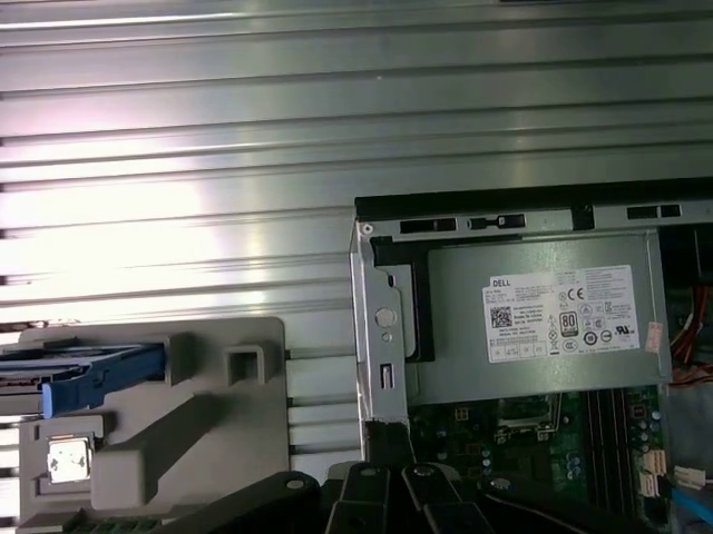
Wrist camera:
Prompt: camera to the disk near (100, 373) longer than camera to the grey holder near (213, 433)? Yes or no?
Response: No.

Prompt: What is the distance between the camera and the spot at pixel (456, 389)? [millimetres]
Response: 216 millimetres.

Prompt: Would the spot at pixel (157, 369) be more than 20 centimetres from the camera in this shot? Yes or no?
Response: Yes.

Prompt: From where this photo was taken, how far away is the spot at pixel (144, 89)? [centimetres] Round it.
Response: 38 centimetres.

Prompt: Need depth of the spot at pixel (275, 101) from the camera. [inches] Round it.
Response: 15 inches.

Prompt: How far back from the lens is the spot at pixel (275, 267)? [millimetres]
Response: 375 millimetres.

